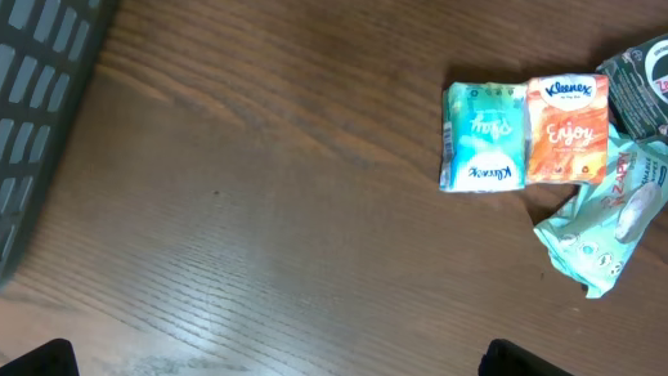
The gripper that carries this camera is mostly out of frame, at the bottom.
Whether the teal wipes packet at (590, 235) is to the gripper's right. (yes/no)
yes
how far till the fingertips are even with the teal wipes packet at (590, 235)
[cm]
Still 17.9 centimeters.
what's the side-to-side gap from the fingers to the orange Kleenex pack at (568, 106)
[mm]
Estimate: 199 millimeters right.
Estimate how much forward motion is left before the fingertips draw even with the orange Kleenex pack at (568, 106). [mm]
215 millimeters ahead.
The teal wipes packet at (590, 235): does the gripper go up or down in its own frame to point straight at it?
Move down.
